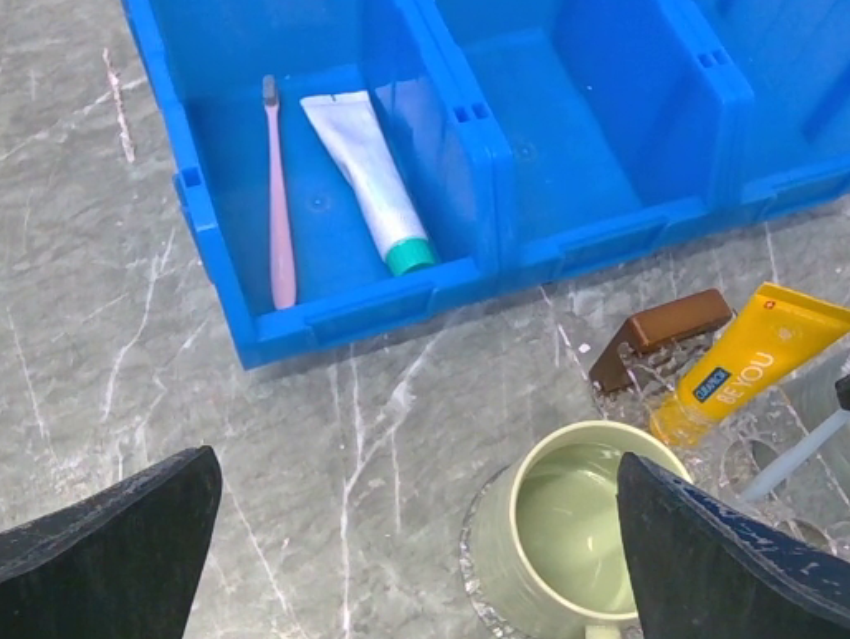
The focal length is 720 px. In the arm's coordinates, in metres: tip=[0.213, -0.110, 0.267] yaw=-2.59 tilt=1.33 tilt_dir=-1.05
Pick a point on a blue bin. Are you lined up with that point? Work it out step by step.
Blue bin: pixel (619, 118)
Spot straight below the gripper: (375, 618)
Error right in the image: about 0.150 m
Error up in the image: about 0.332 m
Image right, in the arm's axes = (cos(yaw), sin(yaw)) = (cos(-2.59), sin(-2.59)) = (-0.852, -0.524)
Image up, in the arm's axes = (-sin(yaw), cos(yaw)) = (0.524, -0.852)
Move = error right * image right + error up * image up = 0.150 * (-0.852, -0.524) + 0.332 * (0.524, -0.852) = (0.046, -0.361) m
Target = tip + move = (0.213, -0.110) + (0.046, -0.361) = (0.259, -0.471) m
Length of the move = sqrt(0.046^2 + (-0.361)^2) = 0.364 m
Lined up (within 0.02 m)? 0.364 >= 0.02, so no
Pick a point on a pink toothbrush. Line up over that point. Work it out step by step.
Pink toothbrush: pixel (283, 254)
Spot straight below the gripper: (375, 618)
Error right in the image: about -0.070 m
Error up in the image: about 0.214 m
Image right, in the arm's axes = (cos(yaw), sin(yaw)) = (cos(-2.59), sin(-2.59)) = (-0.852, -0.524)
Image up, in the arm's axes = (-sin(yaw), cos(yaw)) = (0.524, -0.852)
Move = error right * image right + error up * image up = -0.070 * (-0.852, -0.524) + 0.214 * (0.524, -0.852) = (0.172, -0.146) m
Target = tip + move = (0.213, -0.110) + (0.172, -0.146) = (0.385, -0.256) m
Length of the move = sqrt(0.172^2 + (-0.146)^2) = 0.226 m
Lined up to begin with (within 0.02 m)? 0.226 >= 0.02, so no
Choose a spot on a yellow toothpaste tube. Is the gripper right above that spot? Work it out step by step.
Yellow toothpaste tube: pixel (784, 328)
Spot straight below the gripper: (375, 618)
Error right in the image: about 0.167 m
Error up in the image: about 0.107 m
Image right, in the arm's axes = (cos(yaw), sin(yaw)) = (cos(-2.59), sin(-2.59)) = (-0.852, -0.524)
Image up, in the arm's axes = (-sin(yaw), cos(yaw)) = (0.524, -0.852)
Move = error right * image right + error up * image up = 0.167 * (-0.852, -0.524) + 0.107 * (0.524, -0.852) = (-0.086, -0.179) m
Target = tip + move = (0.213, -0.110) + (-0.086, -0.179) = (0.127, -0.289) m
Length of the move = sqrt((-0.086)^2 + (-0.179)^2) = 0.199 m
Lined up (within 0.02 m)? 0.199 >= 0.02, so no
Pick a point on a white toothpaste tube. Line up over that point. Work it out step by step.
White toothpaste tube: pixel (341, 115)
Spot straight below the gripper: (375, 618)
Error right in the image: about -0.042 m
Error up in the image: about 0.323 m
Image right, in the arm's axes = (cos(yaw), sin(yaw)) = (cos(-2.59), sin(-2.59)) = (-0.852, -0.524)
Image up, in the arm's axes = (-sin(yaw), cos(yaw)) = (0.524, -0.852)
Move = error right * image right + error up * image up = -0.042 * (-0.852, -0.524) + 0.323 * (0.524, -0.852) = (0.205, -0.253) m
Target = tip + move = (0.213, -0.110) + (0.205, -0.253) = (0.418, -0.363) m
Length of the move = sqrt(0.205^2 + (-0.253)^2) = 0.326 m
Lined up to begin with (within 0.02 m)? 0.326 >= 0.02, so no
